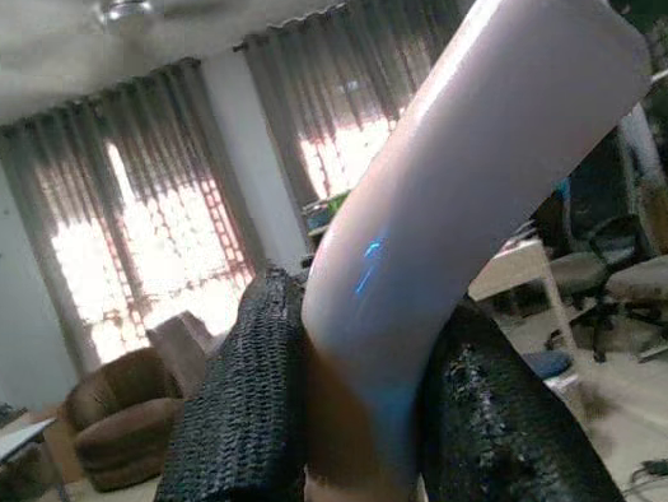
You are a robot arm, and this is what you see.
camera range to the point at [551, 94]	2.7 inches.
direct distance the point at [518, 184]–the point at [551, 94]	0.5 inches.
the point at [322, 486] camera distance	3.2 inches.
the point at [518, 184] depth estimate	2.8 inches.
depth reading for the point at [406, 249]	2.8 inches.
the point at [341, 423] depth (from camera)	3.0 inches.
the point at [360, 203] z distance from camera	3.0 inches.
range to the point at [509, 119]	2.7 inches.
